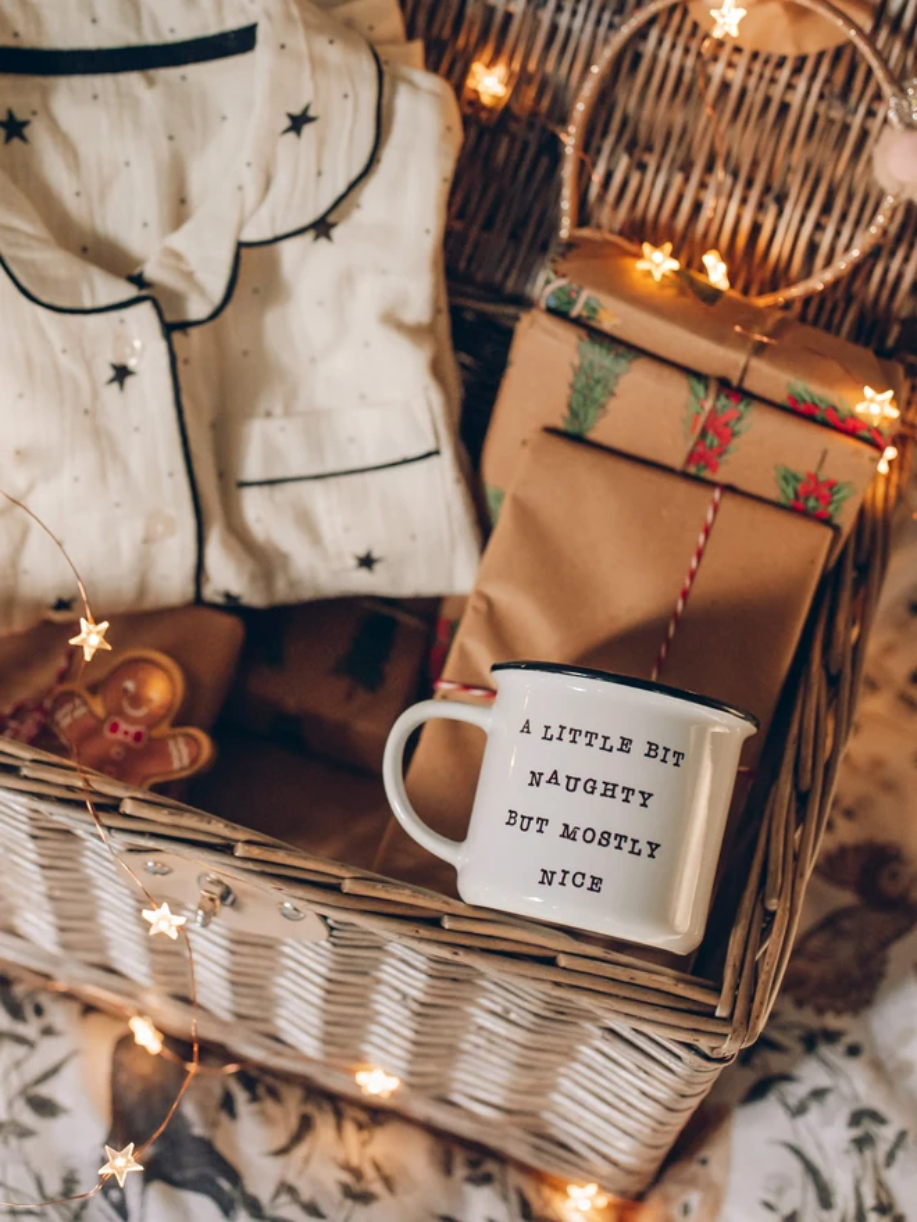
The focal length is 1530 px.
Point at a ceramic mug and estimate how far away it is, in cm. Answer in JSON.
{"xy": [588, 801], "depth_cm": 53.4}
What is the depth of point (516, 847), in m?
0.539
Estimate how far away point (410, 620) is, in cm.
72.2
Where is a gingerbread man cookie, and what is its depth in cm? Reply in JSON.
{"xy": [132, 722], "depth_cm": 64.7}
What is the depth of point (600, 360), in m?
0.636
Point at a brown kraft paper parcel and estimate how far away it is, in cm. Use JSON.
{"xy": [614, 603], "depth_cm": 63.6}
